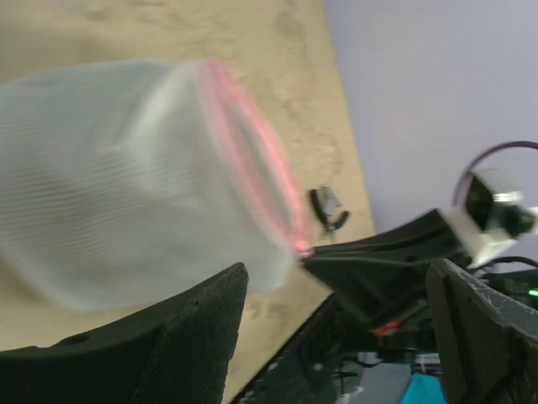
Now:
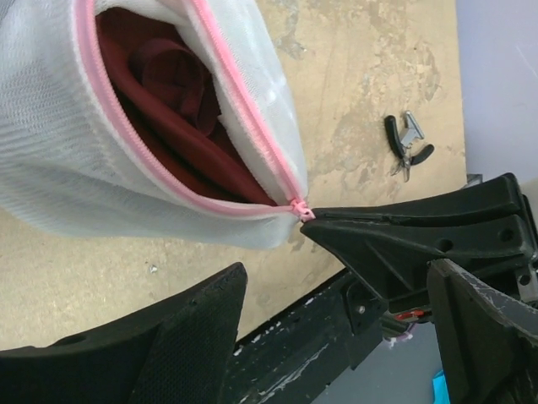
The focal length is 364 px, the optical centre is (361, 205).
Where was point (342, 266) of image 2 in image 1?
[294, 328]
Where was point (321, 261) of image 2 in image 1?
[276, 325]
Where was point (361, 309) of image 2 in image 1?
[318, 367]
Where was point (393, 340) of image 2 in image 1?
[347, 396]
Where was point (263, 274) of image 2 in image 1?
hidden
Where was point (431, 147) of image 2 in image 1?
[346, 213]
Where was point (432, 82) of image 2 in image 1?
[338, 159]
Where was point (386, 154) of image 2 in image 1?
[314, 222]
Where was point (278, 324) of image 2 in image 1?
[249, 394]
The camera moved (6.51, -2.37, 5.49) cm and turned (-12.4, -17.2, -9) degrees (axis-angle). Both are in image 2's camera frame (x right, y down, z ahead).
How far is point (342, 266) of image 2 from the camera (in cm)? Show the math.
Same point in image 1: (294, 328)
Lens distortion: small
Without the rotation = (294, 328) rotated by (12.4, 17.2, 9) degrees = (393, 241)
Shift in x = 393 − 342 = 51 px
Pixels from centre = 393 − 361 = 32 px
Depth = (focal length × move right − pixels from centre × move ahead) ÷ shift = (364 × 6.51 − 32 × 5.49) ÷ 51 = (2369.64 − 175.68) ÷ 51 = 2193.96 ÷ 51 = 43.0 cm
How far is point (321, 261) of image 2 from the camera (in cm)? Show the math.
Same point in image 1: (276, 325)
Lens distortion: small
Without the rotation = (276, 325) rotated by (12.4, 17.2, 9) degrees = (378, 235)
Shift in x = 378 − 321 = 57 px
Pixels from centre = 378 − 361 = 17 px
Depth = (focal length × move right − pixels from centre × move ahead) ÷ shift = (364 × 6.51 − 17 × 5.49) ÷ 57 = (2369.64 − 93.33) ÷ 57 = 2276.31 ÷ 57 = 39.9 cm
